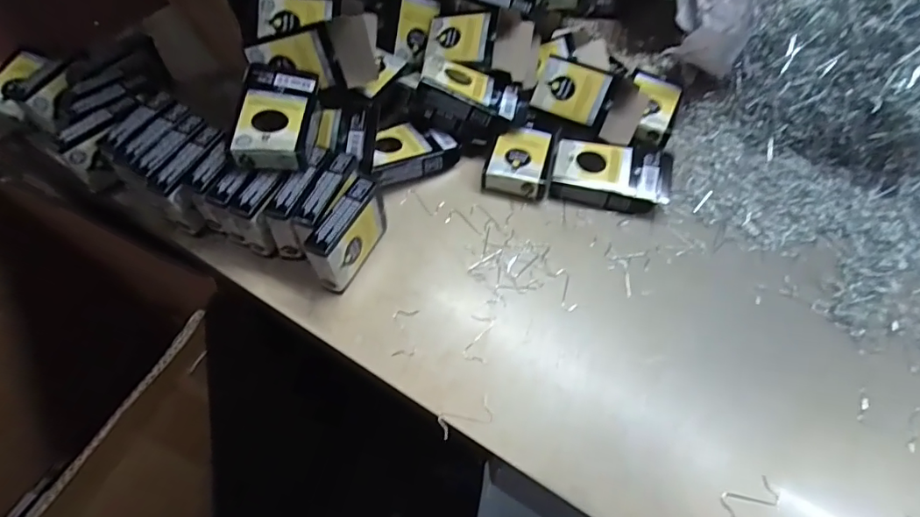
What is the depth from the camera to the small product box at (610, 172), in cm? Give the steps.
Opposite edges: (552, 169), (671, 184)
Actual size across the view ~ 10.6 cm
Size in the image = sqrt((671 - 552)**2 + (184 - 169)**2) = 120 px
Focal length ~ 510 px
Depth = focal length * actual size / size in the image = 510 * 10.6 / 120 = 45.0 cm
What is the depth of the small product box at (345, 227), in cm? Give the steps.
Opposite edges: (379, 187), (317, 276)
Actual size across the view ~ 8.1 cm
Size in the image = sqrt((379 - 317)**2 + (276 - 187)**2) = 108 px
Depth = focal length * actual size / size in the image = 510 * 8.1 / 108 = 38.2 cm
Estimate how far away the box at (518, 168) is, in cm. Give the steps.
Opposite edges: (526, 127), (511, 195)
Actual size across the view ~ 6.2 cm
Size in the image = sqrt((526 - 511)**2 + (195 - 127)**2) = 70 px
Depth = focal length * actual size / size in the image = 510 * 6.2 / 70 = 45.2 cm
